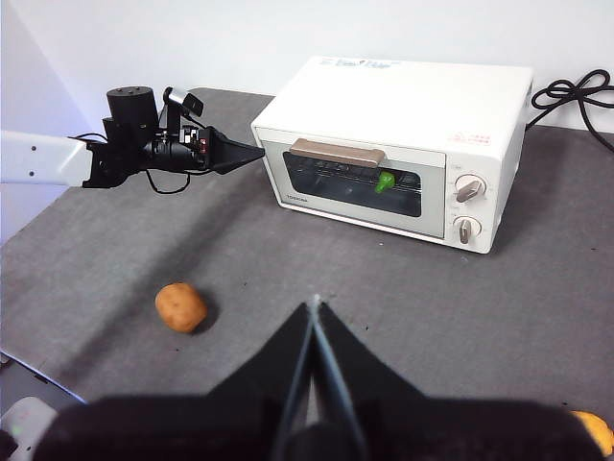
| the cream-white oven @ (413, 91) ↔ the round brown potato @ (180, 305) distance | 0.457 m |
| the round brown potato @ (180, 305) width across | 0.081 m |
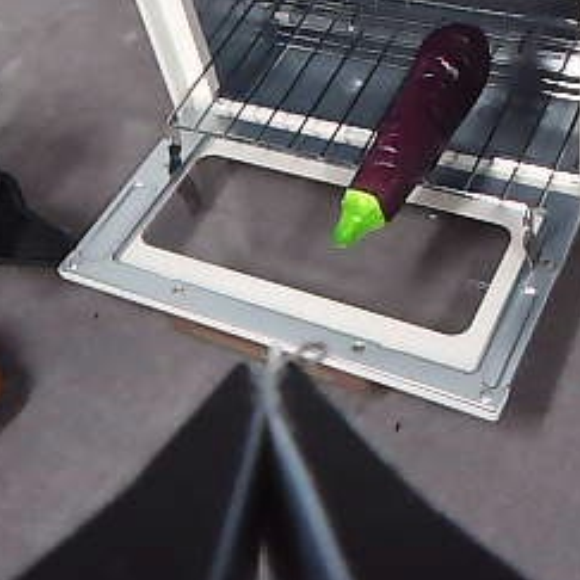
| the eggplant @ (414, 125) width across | 0.040 m |
